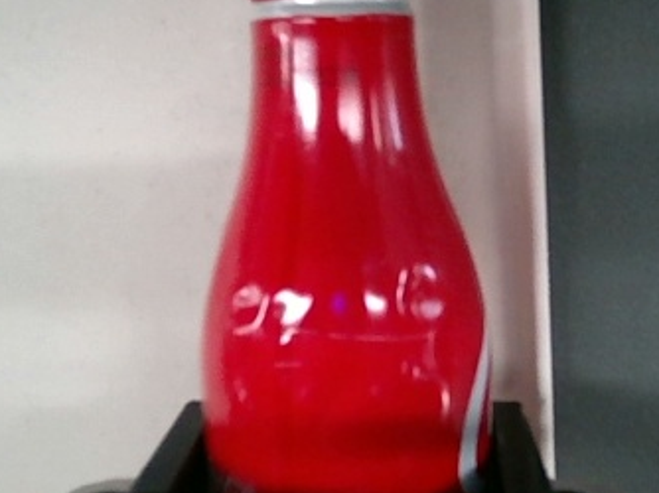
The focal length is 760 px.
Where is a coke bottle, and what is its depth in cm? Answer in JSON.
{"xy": [346, 294], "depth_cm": 11.4}
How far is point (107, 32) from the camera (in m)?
0.174
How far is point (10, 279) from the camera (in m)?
0.181
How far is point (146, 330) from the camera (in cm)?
18.0
